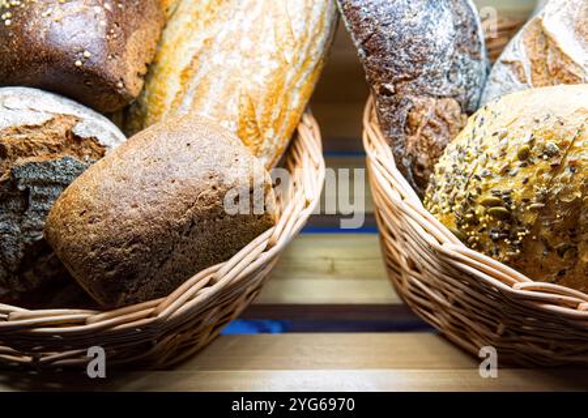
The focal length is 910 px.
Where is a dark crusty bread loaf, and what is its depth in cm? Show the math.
Location: (160, 210)
Endpoints: (63, 260), (259, 161)
Apparent span = √((259 - 63)² + (260 - 161)²) = 220 px
Actual span ≈ 17.5 cm
Distance from the camera = focal length × actual span / apparent span = 910 × 17.5 / 220 = 72.4 cm
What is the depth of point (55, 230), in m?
0.724
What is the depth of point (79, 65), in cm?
82.2
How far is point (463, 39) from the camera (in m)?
0.869
